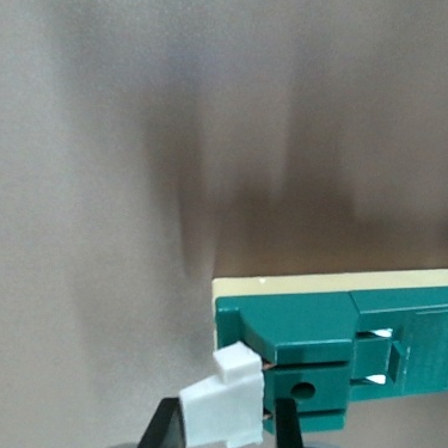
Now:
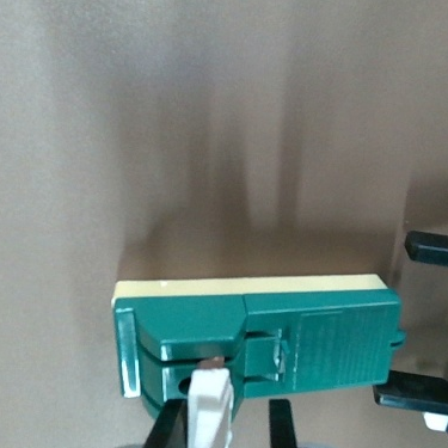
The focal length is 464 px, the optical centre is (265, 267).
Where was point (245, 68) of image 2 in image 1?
[356, 46]
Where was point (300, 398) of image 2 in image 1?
[396, 399]
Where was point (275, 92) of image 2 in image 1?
[387, 71]
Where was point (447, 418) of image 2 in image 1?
out of view
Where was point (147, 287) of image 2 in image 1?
[246, 284]
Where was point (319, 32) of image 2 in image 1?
[439, 2]
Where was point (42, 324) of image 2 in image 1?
[136, 324]
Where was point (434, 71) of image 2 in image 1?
out of view
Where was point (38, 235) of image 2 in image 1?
[135, 233]
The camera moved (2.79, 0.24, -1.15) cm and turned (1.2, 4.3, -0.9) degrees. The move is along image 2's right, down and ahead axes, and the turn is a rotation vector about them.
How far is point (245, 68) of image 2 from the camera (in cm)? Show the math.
Same point in image 1: (356, 46)
Lens distortion: small
With the camera's turn undone = (356, 46) rotated by (-1.2, -4.3, 0.9) degrees = (323, 62)
Shift in x = 323 − 245 = 78 px
Pixels from centre = 323 − 265 = 58 px
Depth = (focal length × move right − pixels from centre × move ahead) ÷ shift = (464 × 2.79 − 58 × (-1.15)) ÷ 78 = (1294.56 − (-66.7)) ÷ 78 = 1361.26 ÷ 78 = 17.5 cm
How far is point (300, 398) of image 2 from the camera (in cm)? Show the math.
Same point in image 1: (396, 399)
Lens distortion: small
With the camera's turn undone = (396, 399) rotated by (-1.2, -4.3, 0.9) degrees = (358, 409)
Shift in x = 358 − 300 = 58 px
Pixels from centre = 358 − 265 = 93 px
Depth = (focal length × move right − pixels from centre × move ahead) ÷ shift = (464 × 2.79 − 93 × (-1.15)) ÷ 58 = (1294.56 − (-106.95)) ÷ 58 = 1401.51 ÷ 58 = 24.2 cm
